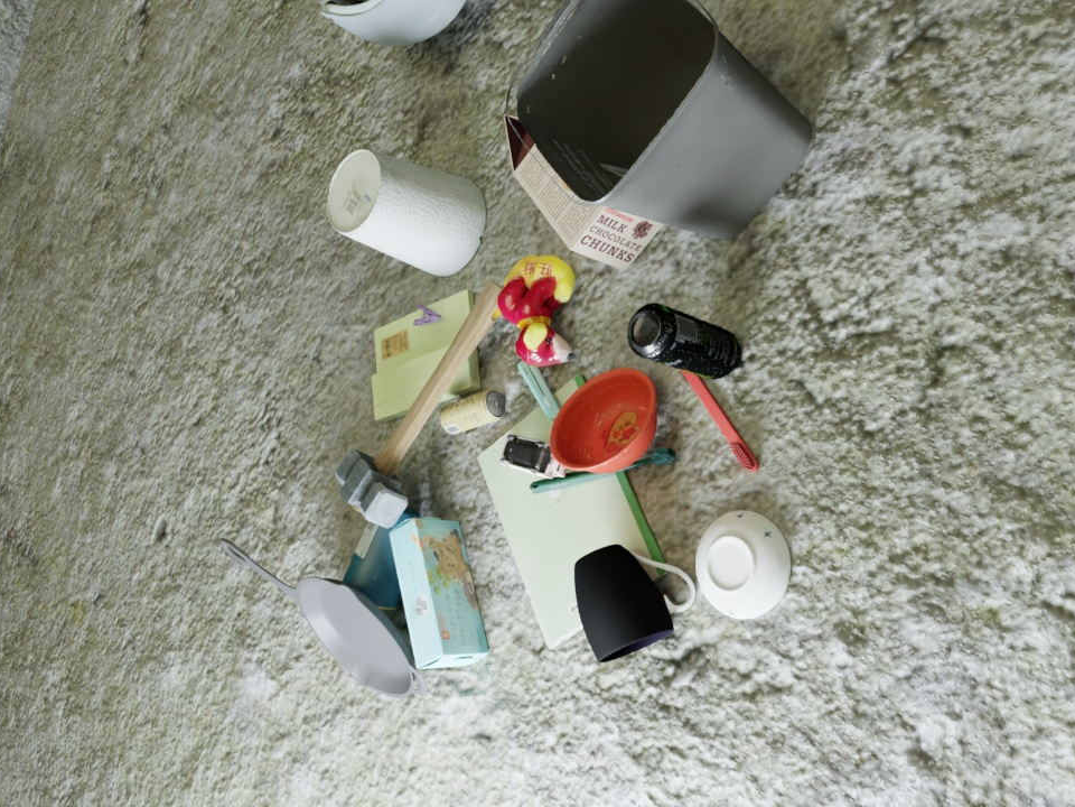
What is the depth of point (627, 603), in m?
0.990
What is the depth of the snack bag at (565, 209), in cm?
115.3
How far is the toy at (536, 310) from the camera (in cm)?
118.9
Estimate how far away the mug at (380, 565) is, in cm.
129.8
